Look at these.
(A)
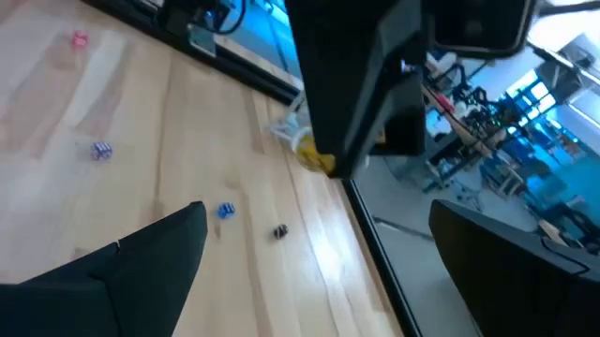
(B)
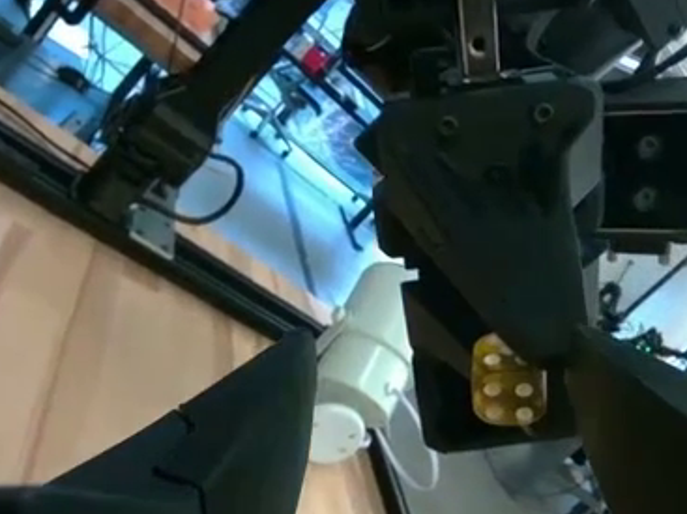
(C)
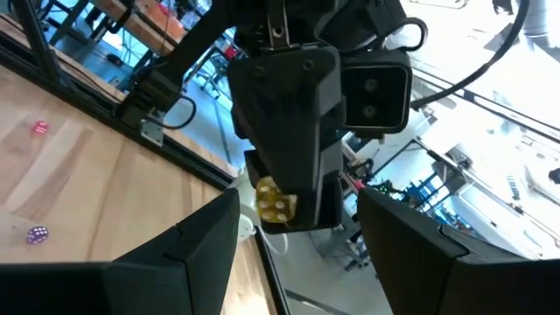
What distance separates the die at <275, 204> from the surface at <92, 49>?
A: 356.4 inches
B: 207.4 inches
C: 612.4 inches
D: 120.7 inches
D
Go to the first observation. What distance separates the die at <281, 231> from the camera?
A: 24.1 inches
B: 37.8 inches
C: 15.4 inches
C
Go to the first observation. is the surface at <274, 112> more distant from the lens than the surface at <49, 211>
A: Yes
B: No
A
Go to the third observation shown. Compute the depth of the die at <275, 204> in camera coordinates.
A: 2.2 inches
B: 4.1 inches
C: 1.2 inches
B
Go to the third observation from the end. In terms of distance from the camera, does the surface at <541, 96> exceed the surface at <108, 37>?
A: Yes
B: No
A
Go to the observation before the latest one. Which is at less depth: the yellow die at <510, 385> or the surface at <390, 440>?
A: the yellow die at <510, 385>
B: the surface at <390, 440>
A
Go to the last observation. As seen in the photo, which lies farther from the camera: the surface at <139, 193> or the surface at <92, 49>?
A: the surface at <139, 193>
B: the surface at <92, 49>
B
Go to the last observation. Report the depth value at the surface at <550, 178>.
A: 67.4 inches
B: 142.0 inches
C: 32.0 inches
B
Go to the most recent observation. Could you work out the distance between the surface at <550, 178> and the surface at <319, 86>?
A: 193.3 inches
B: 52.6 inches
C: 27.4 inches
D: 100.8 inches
A
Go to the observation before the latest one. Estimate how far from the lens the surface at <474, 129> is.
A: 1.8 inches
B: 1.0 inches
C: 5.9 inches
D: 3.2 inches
C
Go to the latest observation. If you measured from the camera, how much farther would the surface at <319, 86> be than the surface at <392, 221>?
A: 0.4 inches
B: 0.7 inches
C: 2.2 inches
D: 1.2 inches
C
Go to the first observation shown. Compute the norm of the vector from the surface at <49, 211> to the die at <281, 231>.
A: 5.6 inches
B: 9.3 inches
B
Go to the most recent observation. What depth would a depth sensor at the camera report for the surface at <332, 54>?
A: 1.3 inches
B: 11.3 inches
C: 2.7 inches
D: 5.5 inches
D
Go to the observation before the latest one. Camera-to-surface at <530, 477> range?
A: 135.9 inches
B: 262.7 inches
A
